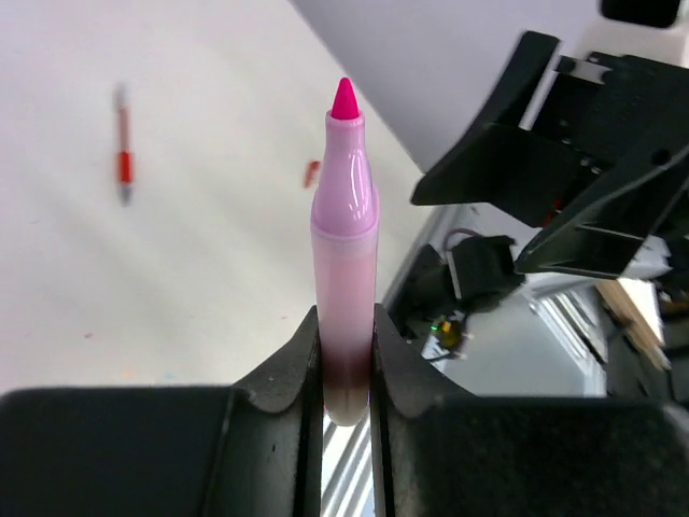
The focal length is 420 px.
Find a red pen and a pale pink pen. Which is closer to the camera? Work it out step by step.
Red pen: at (124, 162), depth: about 38.0 cm
Pale pink pen: at (345, 238), depth: about 8.5 cm
Depths: 8.5 < 38.0
Answer: pale pink pen
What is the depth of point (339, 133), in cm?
7.8
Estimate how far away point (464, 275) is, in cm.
49.6
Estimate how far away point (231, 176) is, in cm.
46.3
